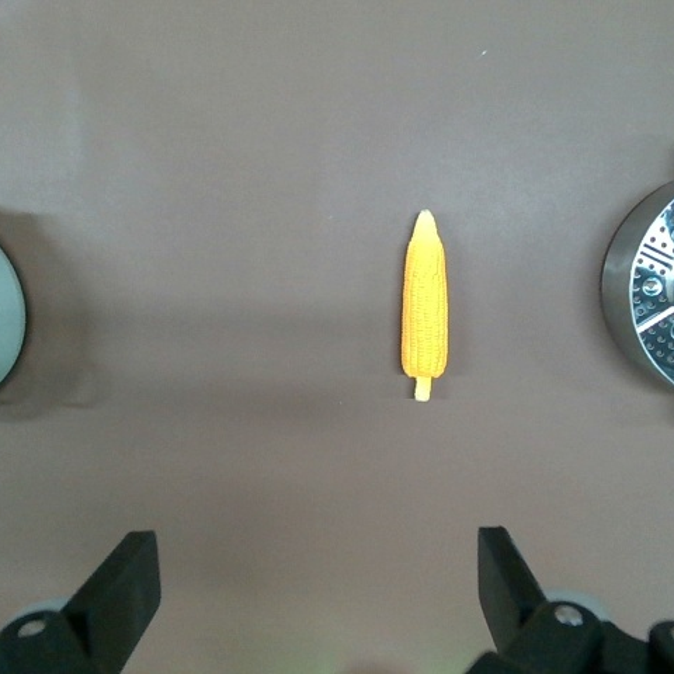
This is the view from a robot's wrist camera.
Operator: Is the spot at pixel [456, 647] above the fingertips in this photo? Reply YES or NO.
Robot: NO.
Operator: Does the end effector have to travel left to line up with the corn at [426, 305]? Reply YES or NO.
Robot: NO.
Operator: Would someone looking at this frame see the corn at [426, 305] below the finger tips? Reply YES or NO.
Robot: NO.
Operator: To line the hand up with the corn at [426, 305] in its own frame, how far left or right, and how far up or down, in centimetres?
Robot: Move the gripper 9.0 cm to the right and 4.7 cm up.
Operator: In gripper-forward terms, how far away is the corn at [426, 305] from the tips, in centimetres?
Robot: About 42.2 cm along the axis.
